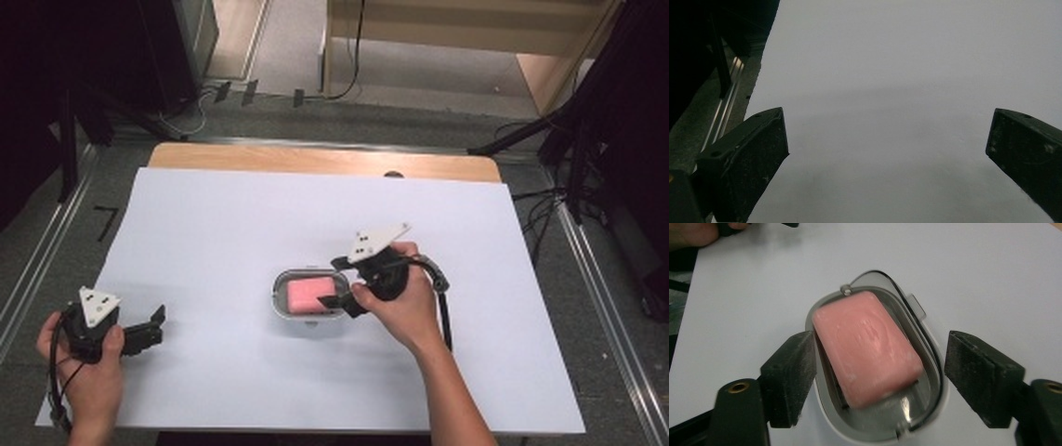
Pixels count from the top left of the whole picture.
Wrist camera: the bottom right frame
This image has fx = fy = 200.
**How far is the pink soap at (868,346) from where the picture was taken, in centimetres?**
Around 13.2 centimetres

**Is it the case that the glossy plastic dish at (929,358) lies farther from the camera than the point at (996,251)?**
No

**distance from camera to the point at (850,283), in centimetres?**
Around 25.1 centimetres

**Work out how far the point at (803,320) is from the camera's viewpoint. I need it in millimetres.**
Around 227 millimetres

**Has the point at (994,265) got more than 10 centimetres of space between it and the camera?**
Yes

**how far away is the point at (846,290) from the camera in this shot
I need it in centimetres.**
Around 17.9 centimetres

